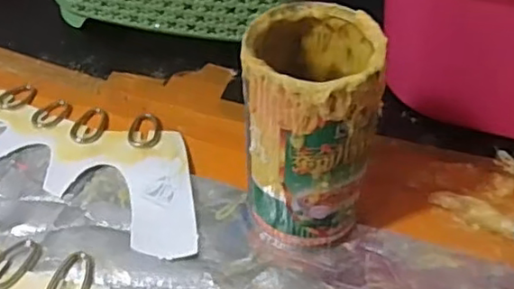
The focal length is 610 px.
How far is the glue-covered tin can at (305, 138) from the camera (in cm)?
31.5
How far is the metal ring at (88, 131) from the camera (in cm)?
40.6
